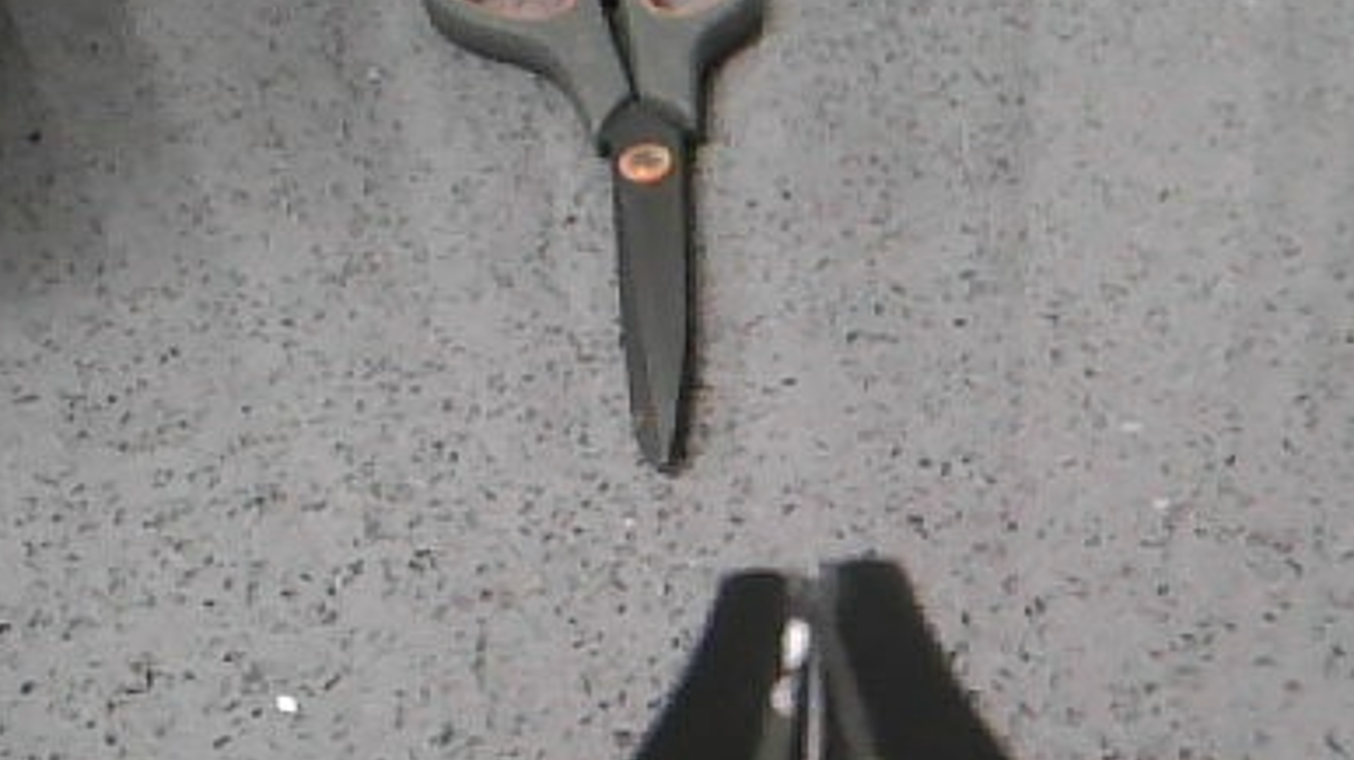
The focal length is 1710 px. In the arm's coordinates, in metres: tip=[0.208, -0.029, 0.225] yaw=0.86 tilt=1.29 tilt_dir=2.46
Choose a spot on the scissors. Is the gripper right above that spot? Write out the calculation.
Scissors: pixel (635, 50)
Spot straight below the gripper: below the image
Error right in the image ≈ -0.047 m
Error up in the image ≈ 0.257 m
Image right, in the arm's axes = (cos(yaw), sin(yaw)) = (cos(0.86), sin(0.86)) = (0.652, 0.758)
Image up, in the arm's axes = (-sin(yaw), cos(yaw)) = (-0.758, 0.652)
Move = error right · image right + error up · image up = -0.047 · (0.652, 0.758) + 0.257 · (-0.758, 0.652) = (-0.225, 0.132) m
Goal = tip + move = (0.208, -0.029) + (-0.225, 0.132) = (-0.017, 0.103) m
Length of the move = √((-0.225)² + 0.132²) = 0.261 m
Lined up (within 0.02 m)? 0.261 ≥ 0.02, so no
